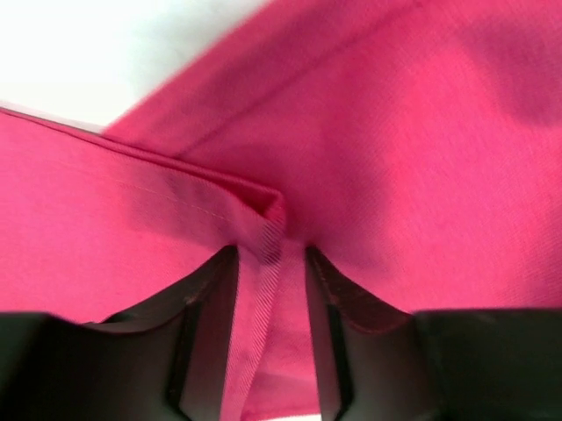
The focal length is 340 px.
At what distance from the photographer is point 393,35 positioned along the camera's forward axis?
0.097 metres

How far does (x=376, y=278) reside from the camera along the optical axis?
14.7 cm

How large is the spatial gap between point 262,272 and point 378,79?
9.3 cm

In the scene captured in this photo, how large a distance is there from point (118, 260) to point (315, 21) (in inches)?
5.53

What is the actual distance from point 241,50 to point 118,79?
4.9cm

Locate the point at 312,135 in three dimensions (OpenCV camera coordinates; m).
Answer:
(0.010, -0.028, 0.119)

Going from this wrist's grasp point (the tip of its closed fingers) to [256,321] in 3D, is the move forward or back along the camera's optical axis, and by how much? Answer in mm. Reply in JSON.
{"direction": "forward", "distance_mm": 24}

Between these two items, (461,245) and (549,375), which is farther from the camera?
(461,245)

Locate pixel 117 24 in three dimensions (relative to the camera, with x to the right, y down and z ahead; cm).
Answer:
(-5.4, -6.2, 11.1)

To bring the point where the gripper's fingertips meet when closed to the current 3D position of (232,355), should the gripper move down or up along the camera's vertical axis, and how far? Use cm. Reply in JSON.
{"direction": "down", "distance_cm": 6.2}

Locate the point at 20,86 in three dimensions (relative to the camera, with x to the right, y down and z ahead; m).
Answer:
(-0.102, -0.050, 0.132)

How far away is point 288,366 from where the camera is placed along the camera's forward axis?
0.648 ft

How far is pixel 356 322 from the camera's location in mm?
68

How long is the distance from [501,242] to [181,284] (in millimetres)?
116

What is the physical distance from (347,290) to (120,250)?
12.2 centimetres

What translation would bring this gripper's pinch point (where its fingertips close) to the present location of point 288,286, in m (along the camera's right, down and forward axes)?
(0.008, 0.017, 0.013)

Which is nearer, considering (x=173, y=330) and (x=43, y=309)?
(x=173, y=330)

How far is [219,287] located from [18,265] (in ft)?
0.478

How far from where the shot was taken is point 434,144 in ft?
0.364

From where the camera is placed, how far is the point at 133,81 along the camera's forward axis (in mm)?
121

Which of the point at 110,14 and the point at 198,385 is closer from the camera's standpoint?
the point at 198,385

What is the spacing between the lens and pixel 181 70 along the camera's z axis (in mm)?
114

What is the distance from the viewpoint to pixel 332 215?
0.437 feet

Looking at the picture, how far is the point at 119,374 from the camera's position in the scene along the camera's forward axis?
50 millimetres

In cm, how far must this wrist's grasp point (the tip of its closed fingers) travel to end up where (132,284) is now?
8.1

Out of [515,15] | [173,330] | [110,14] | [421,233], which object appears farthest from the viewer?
[421,233]

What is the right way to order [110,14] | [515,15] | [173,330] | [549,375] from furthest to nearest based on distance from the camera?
[110,14]
[515,15]
[173,330]
[549,375]
